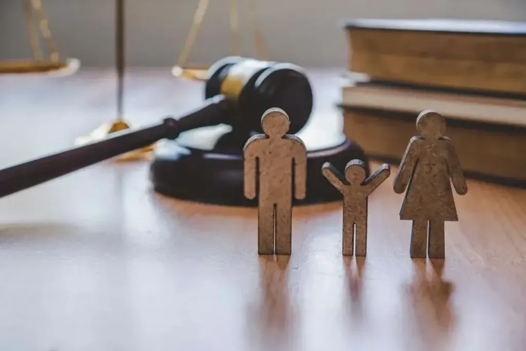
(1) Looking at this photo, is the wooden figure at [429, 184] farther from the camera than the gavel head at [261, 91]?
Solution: nope
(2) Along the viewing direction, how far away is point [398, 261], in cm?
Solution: 46.3 cm
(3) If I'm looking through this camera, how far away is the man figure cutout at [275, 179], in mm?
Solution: 465 mm
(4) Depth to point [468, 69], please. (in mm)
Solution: 600 mm
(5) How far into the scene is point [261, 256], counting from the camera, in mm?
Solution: 470 mm
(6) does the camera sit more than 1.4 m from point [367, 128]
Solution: nope
